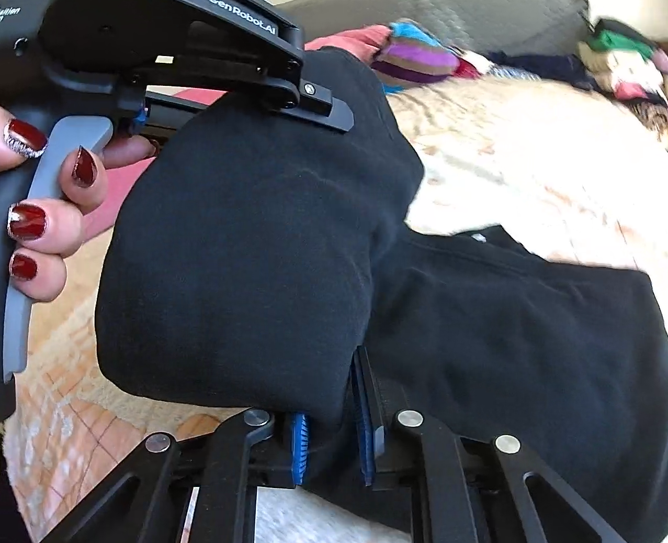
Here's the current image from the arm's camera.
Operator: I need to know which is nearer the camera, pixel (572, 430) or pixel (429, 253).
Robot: Pixel (572, 430).
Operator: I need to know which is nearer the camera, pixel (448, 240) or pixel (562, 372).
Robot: Pixel (562, 372).
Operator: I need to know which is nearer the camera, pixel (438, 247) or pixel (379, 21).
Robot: Pixel (438, 247).
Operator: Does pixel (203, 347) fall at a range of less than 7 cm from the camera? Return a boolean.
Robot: False
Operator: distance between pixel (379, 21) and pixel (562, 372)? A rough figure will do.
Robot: About 203 cm.
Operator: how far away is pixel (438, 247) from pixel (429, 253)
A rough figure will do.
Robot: About 1 cm.
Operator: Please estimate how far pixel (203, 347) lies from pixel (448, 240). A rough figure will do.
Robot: About 21 cm.
